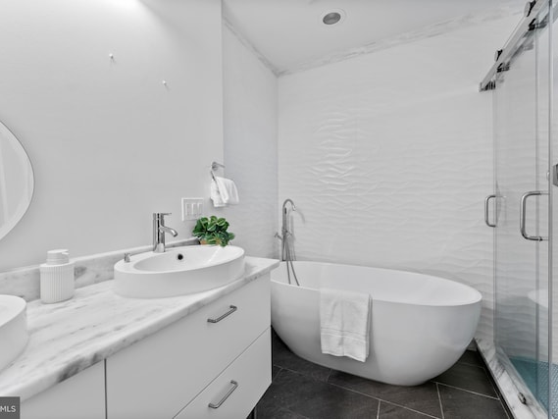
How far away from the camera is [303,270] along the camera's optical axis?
2398mm

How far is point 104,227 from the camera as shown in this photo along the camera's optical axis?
3.36 ft

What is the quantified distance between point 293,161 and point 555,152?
1.77m

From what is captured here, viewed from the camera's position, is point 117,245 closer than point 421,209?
Yes

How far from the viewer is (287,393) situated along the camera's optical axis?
1521 millimetres

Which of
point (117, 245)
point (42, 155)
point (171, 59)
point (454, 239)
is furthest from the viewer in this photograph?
point (454, 239)

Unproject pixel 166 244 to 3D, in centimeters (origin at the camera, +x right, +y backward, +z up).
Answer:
(-57, -127, -18)

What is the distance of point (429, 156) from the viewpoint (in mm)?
2139

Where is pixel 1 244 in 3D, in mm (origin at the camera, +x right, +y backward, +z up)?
(-834, -738, -106)

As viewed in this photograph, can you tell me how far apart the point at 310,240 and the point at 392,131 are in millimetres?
1205

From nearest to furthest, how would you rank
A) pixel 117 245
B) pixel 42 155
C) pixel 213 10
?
pixel 42 155 → pixel 117 245 → pixel 213 10

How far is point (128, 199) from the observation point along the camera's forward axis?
113cm

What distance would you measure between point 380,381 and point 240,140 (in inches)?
75.6

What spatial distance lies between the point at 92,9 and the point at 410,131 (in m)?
2.18

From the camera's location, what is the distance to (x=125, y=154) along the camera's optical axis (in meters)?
1.11

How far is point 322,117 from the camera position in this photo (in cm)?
251

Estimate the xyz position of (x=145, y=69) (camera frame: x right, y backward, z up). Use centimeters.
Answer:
(-64, -122, 67)

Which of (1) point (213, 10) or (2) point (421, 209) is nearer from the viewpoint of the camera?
(1) point (213, 10)

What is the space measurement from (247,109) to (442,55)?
1585 mm

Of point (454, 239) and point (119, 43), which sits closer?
point (119, 43)

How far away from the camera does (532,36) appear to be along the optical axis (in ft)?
5.01

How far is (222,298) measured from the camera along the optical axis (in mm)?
893

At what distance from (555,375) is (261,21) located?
9.24 feet
